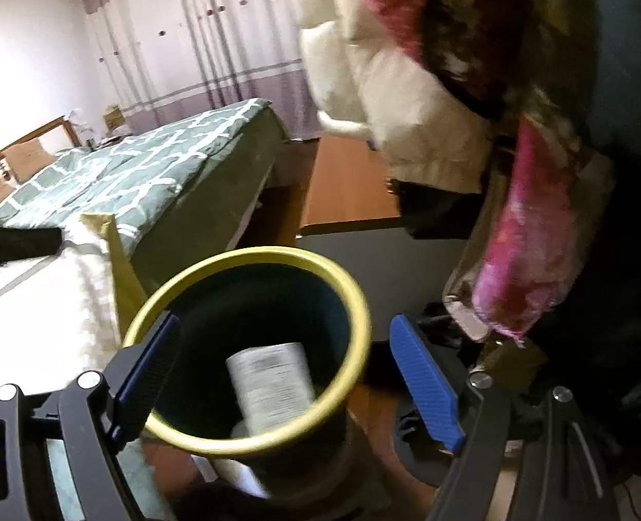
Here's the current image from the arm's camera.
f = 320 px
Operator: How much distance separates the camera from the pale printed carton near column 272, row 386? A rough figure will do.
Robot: 35 centimetres.
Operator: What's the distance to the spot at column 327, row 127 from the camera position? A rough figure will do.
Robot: 36 centimetres.
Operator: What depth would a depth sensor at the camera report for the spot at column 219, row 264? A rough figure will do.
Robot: 36 centimetres.
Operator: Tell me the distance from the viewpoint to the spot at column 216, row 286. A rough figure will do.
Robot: 36 centimetres.
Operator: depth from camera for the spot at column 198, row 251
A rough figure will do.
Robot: 104 centimetres.
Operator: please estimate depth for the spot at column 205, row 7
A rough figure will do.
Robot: 208 centimetres.
